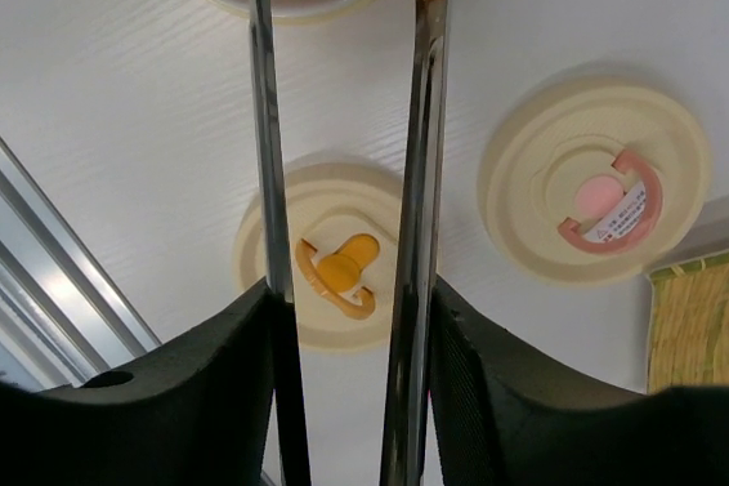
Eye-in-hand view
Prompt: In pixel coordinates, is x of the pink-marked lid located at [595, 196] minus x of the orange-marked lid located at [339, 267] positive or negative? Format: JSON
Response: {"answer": "positive"}

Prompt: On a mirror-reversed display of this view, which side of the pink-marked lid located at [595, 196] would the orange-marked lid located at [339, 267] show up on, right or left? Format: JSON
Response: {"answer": "right"}

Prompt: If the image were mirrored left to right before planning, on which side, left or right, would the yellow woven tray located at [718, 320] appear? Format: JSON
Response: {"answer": "left"}

